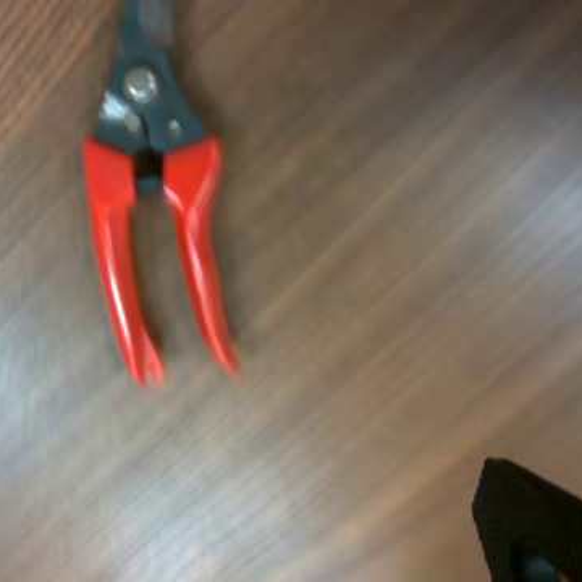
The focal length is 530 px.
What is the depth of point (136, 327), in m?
0.214
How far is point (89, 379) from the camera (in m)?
0.232
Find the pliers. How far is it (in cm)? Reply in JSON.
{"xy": [151, 147], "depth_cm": 19.4}
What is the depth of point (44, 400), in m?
0.235
